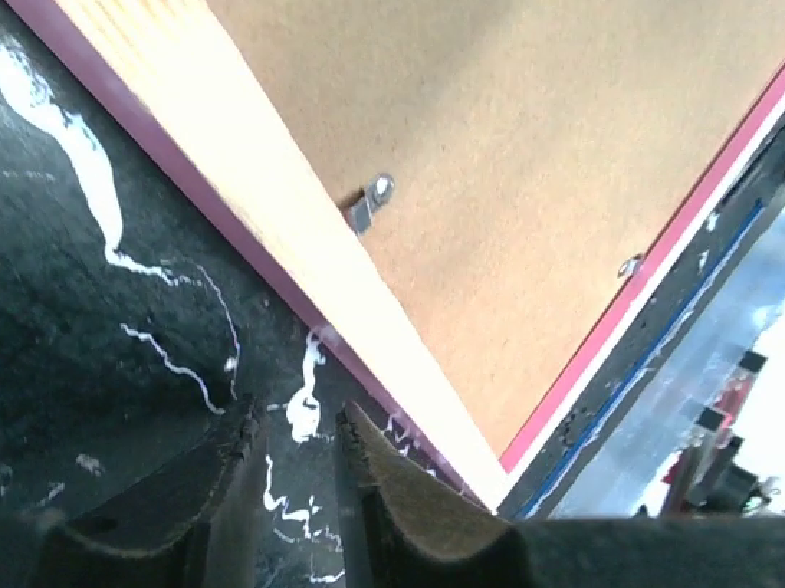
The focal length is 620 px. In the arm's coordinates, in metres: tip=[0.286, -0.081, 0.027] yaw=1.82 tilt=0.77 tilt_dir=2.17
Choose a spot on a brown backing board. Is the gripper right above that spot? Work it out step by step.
Brown backing board: pixel (544, 101)
Going straight down, the gripper lands at: (267, 385)
Offset right in the image: about 0.093 m
Offset up in the image: about 0.054 m
Image right, in the arm's axes = (cos(yaw), sin(yaw)) = (cos(1.82), sin(1.82)) = (-0.247, 0.969)
Image up, in the arm's axes = (-sin(yaw), cos(yaw)) = (-0.969, -0.247)
Move = offset right * image right + offset up * image up = 0.093 * (-0.247, 0.969) + 0.054 * (-0.969, -0.247) = (-0.075, 0.077) m
New position = tip + move = (0.286, -0.081) + (-0.075, 0.077) = (0.211, -0.004) m
Length of the move = sqrt((-0.075)^2 + 0.077^2) = 0.107 m
Lined up (within 0.02 m)? 0.107 >= 0.02, so no
